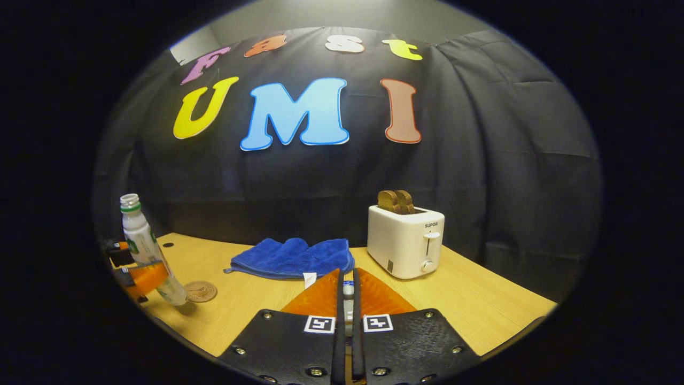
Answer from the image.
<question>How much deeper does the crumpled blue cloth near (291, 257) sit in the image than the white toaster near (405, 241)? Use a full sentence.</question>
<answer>The additional distance from the camera to the crumpled blue cloth near (291, 257), beyond the white toaster near (405, 241), is 7.0 cm.</answer>
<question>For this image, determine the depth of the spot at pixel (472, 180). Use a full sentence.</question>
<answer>The spot at pixel (472, 180) is at a depth of 47.8 cm.</answer>
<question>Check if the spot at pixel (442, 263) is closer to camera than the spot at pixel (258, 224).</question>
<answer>yes</answer>
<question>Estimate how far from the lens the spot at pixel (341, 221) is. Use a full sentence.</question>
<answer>Looking through the camera, the spot at pixel (341, 221) is about 54.9 cm away.</answer>
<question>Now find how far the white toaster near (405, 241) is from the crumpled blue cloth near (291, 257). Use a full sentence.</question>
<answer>A string stretched from the crumpled blue cloth near (291, 257) to the white toaster near (405, 241) would measure 27.1 cm.</answer>
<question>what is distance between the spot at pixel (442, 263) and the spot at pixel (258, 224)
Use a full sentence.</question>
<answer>The direct distance between the spot at pixel (442, 263) and the spot at pixel (258, 224) works out to 57.9 cm.</answer>
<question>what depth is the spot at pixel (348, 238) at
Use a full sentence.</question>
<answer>The z-distance from the camera to the spot at pixel (348, 238) is 55.9 cm.</answer>
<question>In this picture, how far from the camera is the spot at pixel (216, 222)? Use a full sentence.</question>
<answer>The spot at pixel (216, 222) sits 49.9 cm from the camera.</answer>
